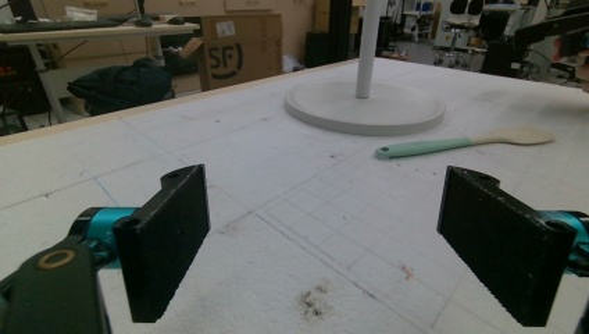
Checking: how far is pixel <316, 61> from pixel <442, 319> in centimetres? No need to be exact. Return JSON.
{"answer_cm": 302}

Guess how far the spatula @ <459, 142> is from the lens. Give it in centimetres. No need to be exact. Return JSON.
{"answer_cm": 31}

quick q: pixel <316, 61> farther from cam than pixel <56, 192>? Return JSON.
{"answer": true}

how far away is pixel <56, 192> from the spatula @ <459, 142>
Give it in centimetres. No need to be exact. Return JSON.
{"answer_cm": 36}

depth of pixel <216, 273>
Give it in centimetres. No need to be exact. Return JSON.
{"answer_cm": 16}

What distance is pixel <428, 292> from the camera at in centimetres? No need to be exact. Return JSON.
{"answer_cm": 16}

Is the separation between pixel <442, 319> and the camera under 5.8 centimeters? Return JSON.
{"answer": false}

